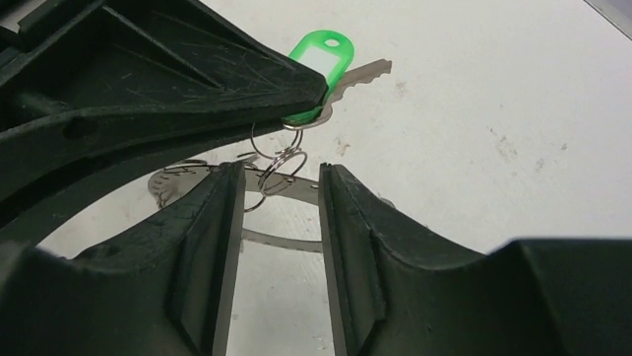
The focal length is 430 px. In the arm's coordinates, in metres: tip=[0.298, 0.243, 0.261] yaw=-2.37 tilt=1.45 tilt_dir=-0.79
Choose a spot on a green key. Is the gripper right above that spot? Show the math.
Green key: at (322, 50)
Going straight down, the gripper lands at: (310, 303)
Error right in the image ≈ 0.016 m
Error up in the image ≈ 0.047 m
Image right, in the arm's axes = (cos(yaw), sin(yaw)) = (cos(-2.37), sin(-2.37)) = (-0.717, -0.697)
Image up, in the arm's axes = (-sin(yaw), cos(yaw)) = (0.697, -0.717)
Move = error right * image right + error up * image up = 0.016 * (-0.717, -0.697) + 0.047 * (0.697, -0.717) = (0.021, -0.045) m
New position = tip + move = (0.298, 0.243) + (0.021, -0.045) = (0.319, 0.198) m
Length of the move = sqrt(0.021^2 + (-0.045)^2) = 0.050 m
Lined up (within 0.02 m)? 0.050 >= 0.02, so no
